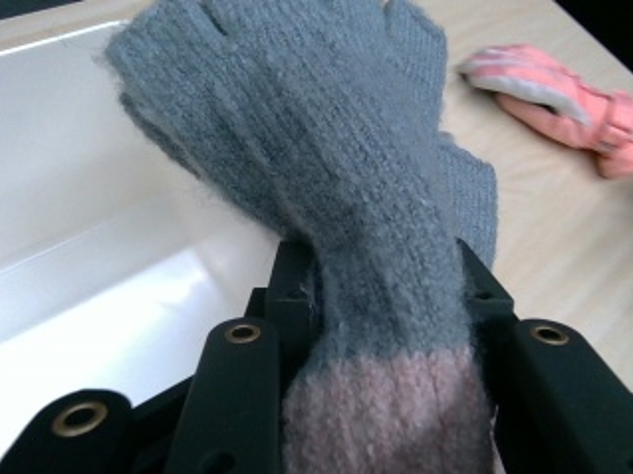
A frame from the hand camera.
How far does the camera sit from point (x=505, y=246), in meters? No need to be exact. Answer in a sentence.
From the viewpoint of this photo, point (x=505, y=246) is 0.36 meters away.
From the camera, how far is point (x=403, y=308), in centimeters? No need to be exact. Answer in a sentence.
The camera sees point (x=403, y=308) at a depth of 8 centimeters.
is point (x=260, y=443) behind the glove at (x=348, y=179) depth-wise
no
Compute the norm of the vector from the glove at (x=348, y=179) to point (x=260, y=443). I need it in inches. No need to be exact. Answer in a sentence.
The real-world distance between the glove at (x=348, y=179) and point (x=260, y=443) is approximately 2 inches.
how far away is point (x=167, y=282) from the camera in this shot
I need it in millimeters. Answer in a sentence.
Looking through the camera, point (x=167, y=282) is about 294 millimeters away.
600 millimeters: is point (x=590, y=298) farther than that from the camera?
no
